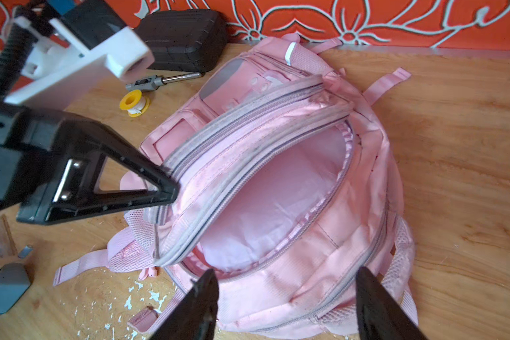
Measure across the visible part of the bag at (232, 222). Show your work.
Real size ≈ 39.2 cm
Edges: (227, 62), (236, 331)
Size in the image = √((236 - 227)² + (331 - 62)²) = 269 px
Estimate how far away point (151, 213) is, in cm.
20.3
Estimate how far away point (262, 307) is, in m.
0.197
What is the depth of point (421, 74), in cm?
38.5
